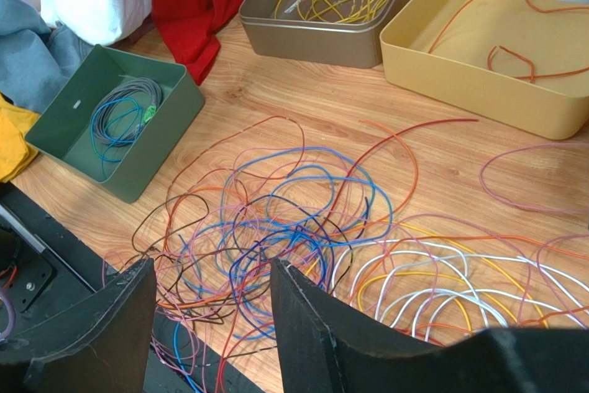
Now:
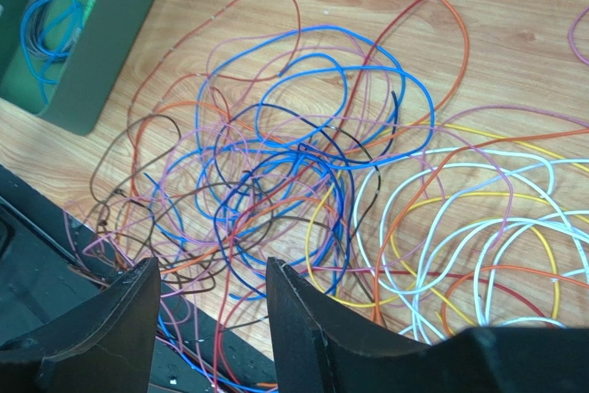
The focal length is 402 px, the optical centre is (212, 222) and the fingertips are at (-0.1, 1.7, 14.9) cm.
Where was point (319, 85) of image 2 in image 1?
[314, 187]
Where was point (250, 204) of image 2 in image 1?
[256, 266]
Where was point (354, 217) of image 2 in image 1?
[332, 282]
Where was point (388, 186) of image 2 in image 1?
[358, 262]
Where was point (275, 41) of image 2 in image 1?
[285, 153]
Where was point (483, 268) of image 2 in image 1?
[420, 325]
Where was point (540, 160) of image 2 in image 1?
[459, 252]
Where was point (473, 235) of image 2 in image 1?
[412, 300]
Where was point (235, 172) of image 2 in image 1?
[247, 242]
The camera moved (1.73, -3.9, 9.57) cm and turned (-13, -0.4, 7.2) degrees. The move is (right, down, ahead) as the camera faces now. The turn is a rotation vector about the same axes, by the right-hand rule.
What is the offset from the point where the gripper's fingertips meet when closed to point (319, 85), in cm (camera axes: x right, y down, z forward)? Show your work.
Match in image 1: (314, 187)
Lens distortion: small
With the camera's turn undone = (314, 187) rotated by (13, 0.4, -7.2) degrees = (311, 78)
Shift in x = 311 - 319 = -8 px, too small to triangulate
Depth ≈ 30.2 cm
Right of the camera = (x - centre x) * depth / focal length = (319 - 212) * 30.2 / 402 = 8.0 cm
Down from the camera = (y - centre y) * depth / focal length = (85 - 222) * 30.2 / 402 = -10.3 cm
Offset = (right, down, depth) - fingertips = (8.0, -10.3, 30.2) - (-0.1, 1.7, 14.9) = (8.1, -12.0, 15.3) cm
Between the fingers? no
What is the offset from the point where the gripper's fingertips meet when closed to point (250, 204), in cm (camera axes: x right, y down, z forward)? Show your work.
Match in image 1: (256, 266)
Lens distortion: small
With the camera's turn undone = (256, 266) rotated by (13, 0.4, -7.2) degrees = (258, 169)
Shift in y = 169 - 204 = -35 px
Pixels from centre = 169 - 222 = -53 px
Depth = (focal length * move down - pixels from centre * move ahead) / shift = (402 * (-3.9) - (-53) * 9.57) / (-35) = (-1567.8 - (-507.21)) / (-35) = -1060.59 / (-35) = 30.3 cm
Right of the camera = (x - centre x) * depth / focal length = (250 - 212) * 30.3 / 402 = 2.9 cm
Down from the camera = (y - centre y) * depth / focal length = (204 - 222) * 30.3 / 402 = -1.4 cm
Offset = (right, down, depth) - fingertips = (2.9, -1.4, 30.3) - (-0.1, 1.7, 14.9) = (3.0, -3.1, 15.4) cm
Between the fingers? no
